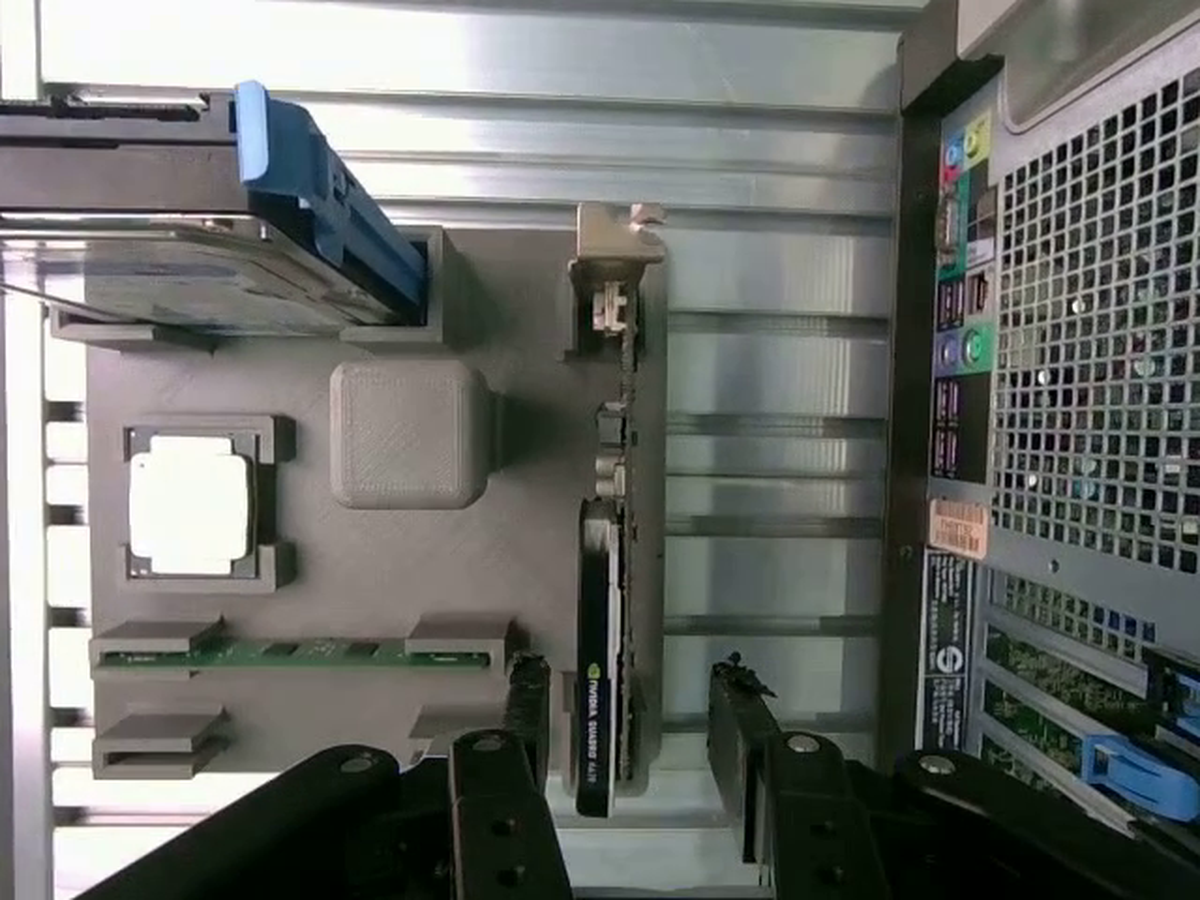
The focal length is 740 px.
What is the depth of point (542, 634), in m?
0.29
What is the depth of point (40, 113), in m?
0.13
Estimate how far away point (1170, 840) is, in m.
0.16
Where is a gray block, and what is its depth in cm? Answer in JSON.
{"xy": [409, 420], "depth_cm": 14.0}
